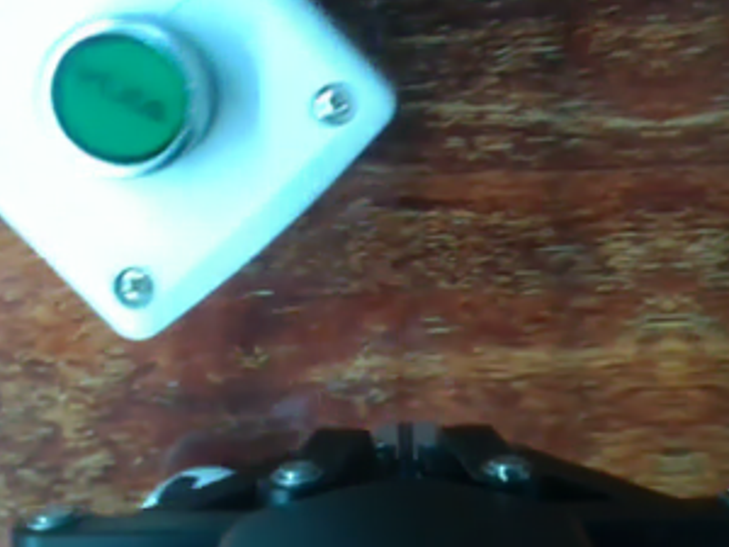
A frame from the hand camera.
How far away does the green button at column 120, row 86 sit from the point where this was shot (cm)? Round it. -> It's about 19 cm away.
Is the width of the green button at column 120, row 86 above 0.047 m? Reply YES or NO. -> NO
